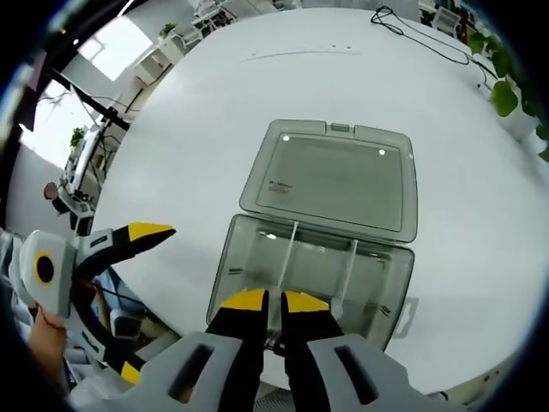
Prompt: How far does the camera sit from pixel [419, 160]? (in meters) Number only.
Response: 0.162

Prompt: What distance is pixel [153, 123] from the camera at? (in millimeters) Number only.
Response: 375

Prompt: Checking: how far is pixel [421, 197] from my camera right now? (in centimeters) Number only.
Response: 15.2

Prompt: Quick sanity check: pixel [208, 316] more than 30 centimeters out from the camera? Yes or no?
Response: no

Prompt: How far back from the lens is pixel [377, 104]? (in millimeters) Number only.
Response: 197

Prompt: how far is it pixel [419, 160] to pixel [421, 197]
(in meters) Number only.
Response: 0.048

